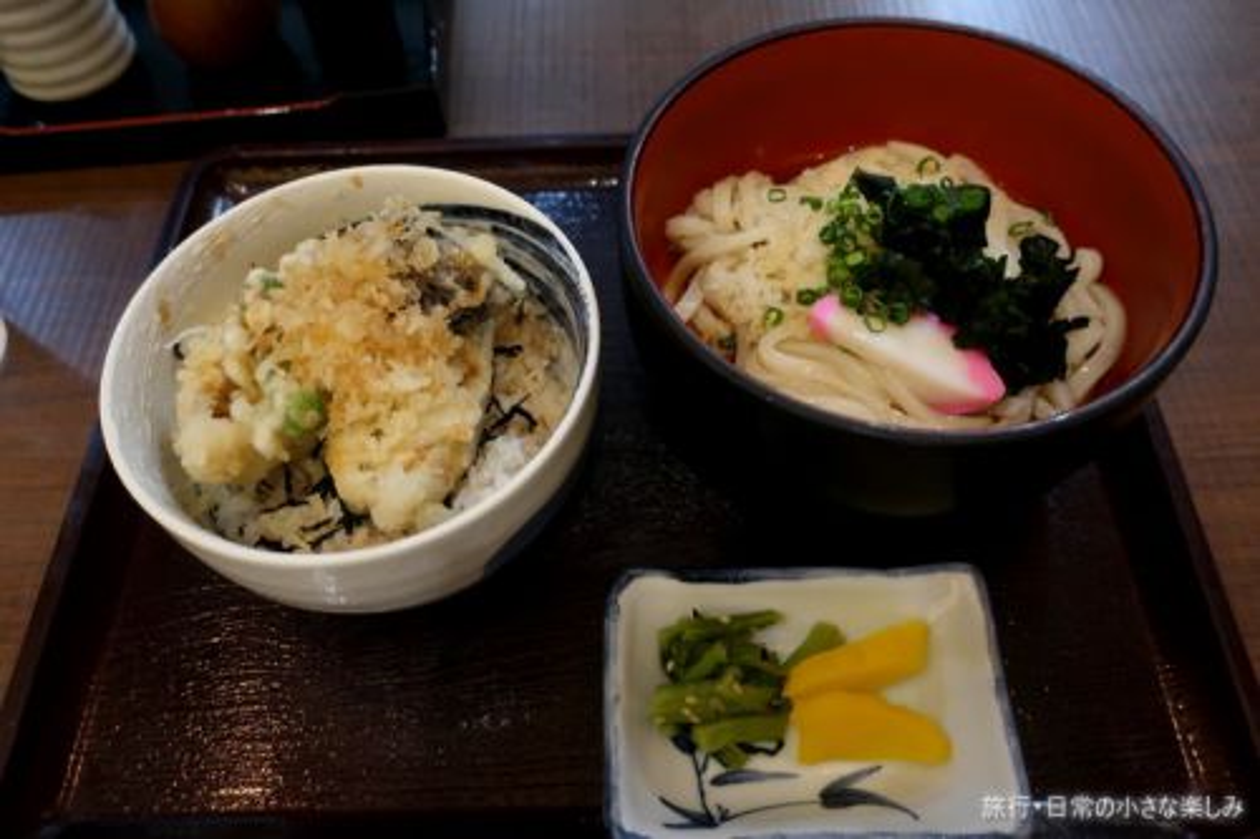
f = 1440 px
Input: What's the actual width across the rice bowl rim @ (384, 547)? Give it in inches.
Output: Edge to edge, the rice bowl rim @ (384, 547) spans 5.6 in.
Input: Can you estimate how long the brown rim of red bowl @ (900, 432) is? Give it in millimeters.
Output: Based on the photo, the length of the brown rim of red bowl @ (900, 432) is estimated at 164 mm.
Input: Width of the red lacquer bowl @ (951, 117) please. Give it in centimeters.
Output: Edge to edge, the red lacquer bowl @ (951, 117) spans 20.0 cm.
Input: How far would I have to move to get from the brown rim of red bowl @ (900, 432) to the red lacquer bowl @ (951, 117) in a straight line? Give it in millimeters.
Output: As the crow flies, the brown rim of red bowl @ (900, 432) to the red lacquer bowl @ (951, 117) is 174 mm.
